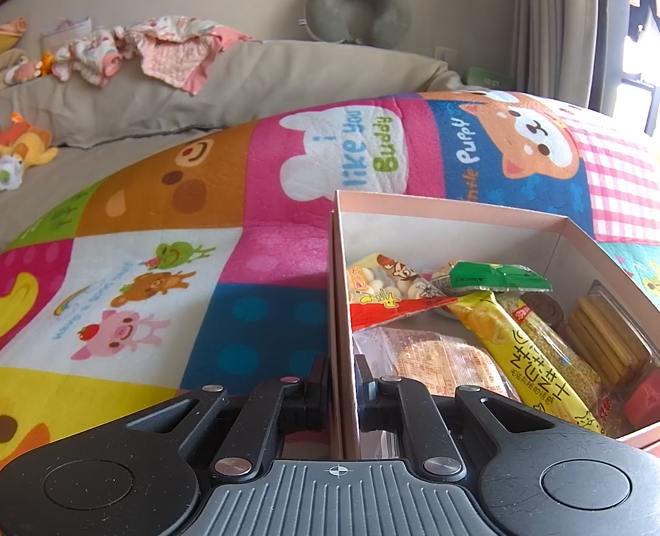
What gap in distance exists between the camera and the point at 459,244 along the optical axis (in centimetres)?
25.1

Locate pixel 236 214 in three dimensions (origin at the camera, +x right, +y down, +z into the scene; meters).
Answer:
(-0.090, -0.052, 0.331)

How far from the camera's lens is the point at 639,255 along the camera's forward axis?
320 mm

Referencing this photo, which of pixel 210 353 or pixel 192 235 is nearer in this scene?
pixel 210 353

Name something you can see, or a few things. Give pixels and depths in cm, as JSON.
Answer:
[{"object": "pink box", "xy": [478, 211], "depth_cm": 24.0}]

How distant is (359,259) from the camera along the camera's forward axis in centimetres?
25.3

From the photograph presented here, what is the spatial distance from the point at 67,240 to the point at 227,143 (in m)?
0.211

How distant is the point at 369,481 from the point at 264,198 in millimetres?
308

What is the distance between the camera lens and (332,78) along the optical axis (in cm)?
86.7

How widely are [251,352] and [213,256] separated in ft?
0.398

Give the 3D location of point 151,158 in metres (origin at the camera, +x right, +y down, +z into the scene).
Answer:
(-0.213, -0.131, 0.370)

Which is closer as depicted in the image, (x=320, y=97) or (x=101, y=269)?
(x=101, y=269)

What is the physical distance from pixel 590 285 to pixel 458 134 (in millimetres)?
218

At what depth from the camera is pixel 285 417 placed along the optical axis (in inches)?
3.45

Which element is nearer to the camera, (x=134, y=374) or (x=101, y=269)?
(x=134, y=374)

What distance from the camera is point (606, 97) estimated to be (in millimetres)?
604

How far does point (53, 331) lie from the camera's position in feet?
0.677

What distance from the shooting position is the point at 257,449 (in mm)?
63
